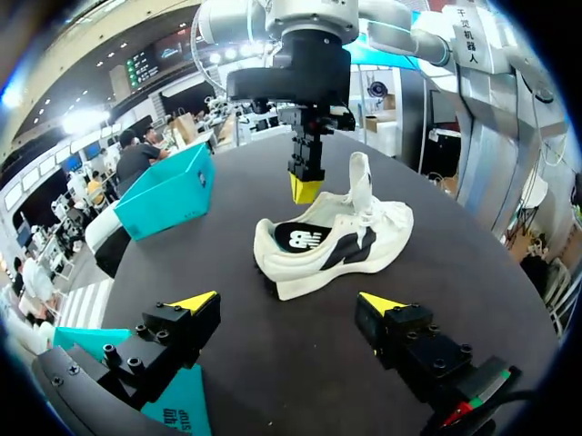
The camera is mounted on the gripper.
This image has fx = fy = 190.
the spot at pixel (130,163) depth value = 1280 mm.
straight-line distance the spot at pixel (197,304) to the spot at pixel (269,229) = 182 mm.
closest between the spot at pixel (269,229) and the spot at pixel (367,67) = The spot at pixel (269,229).
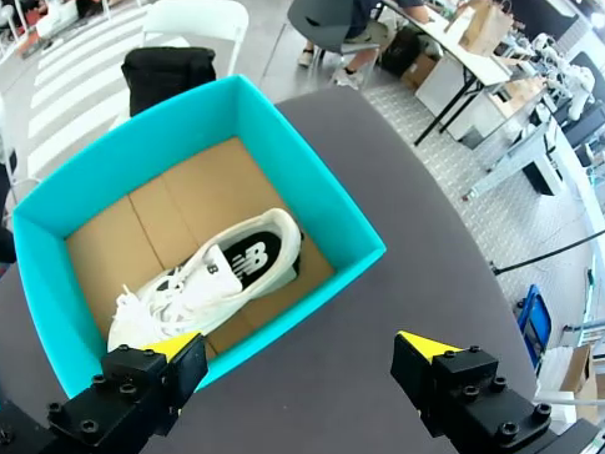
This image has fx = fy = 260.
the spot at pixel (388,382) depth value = 348 mm.
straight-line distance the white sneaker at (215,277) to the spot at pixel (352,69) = 1786 mm.
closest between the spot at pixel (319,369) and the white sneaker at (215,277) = The white sneaker at (215,277).
